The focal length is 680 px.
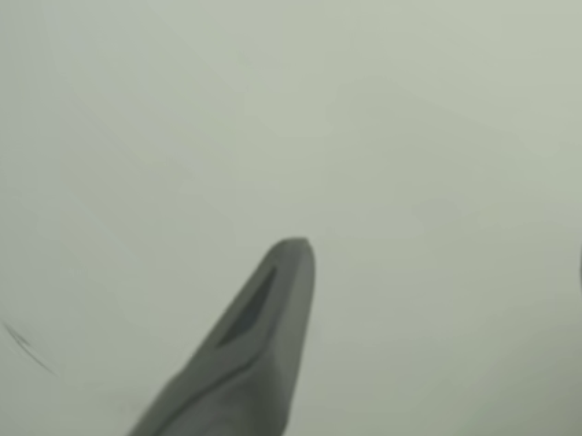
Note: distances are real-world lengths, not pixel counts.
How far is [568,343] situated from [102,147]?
432 millimetres

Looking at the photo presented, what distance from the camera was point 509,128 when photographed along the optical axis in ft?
1.676

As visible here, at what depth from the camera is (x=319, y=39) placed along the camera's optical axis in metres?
0.522

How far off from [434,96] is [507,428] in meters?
0.324

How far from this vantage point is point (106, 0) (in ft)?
1.800

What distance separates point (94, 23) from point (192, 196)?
5.80 inches

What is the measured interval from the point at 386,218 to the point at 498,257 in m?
0.101

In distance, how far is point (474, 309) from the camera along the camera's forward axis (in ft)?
1.874

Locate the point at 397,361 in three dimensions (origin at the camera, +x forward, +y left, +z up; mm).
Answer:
(605, -99, -131)

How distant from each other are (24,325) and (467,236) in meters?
0.420

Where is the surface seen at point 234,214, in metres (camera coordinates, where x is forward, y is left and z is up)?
(0.585, 0.044, 0.003)

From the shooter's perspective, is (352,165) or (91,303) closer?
(352,165)

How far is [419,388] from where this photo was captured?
2.002ft

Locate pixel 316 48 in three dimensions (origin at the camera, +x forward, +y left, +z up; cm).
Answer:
(52.4, -2.2, 12.7)

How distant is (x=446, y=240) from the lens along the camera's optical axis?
1.819ft

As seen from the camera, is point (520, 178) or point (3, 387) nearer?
point (520, 178)

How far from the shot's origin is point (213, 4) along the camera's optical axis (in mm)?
531

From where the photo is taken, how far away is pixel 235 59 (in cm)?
54.1

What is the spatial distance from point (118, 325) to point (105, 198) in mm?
124

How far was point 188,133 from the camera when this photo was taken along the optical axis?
570mm
